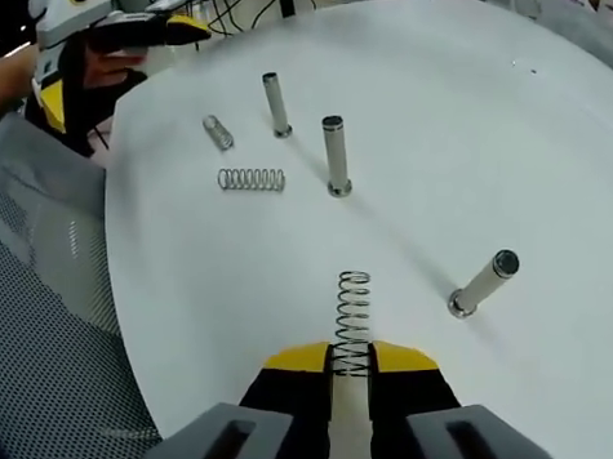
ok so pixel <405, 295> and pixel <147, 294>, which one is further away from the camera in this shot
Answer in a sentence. My answer is pixel <147, 294>.
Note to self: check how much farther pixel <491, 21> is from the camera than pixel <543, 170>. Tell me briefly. About 25.4 cm further away.
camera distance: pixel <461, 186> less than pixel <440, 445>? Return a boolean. false
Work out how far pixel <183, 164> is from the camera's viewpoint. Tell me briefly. Depth: 23.8 cm.
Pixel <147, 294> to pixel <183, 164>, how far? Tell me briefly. ~12.7 cm
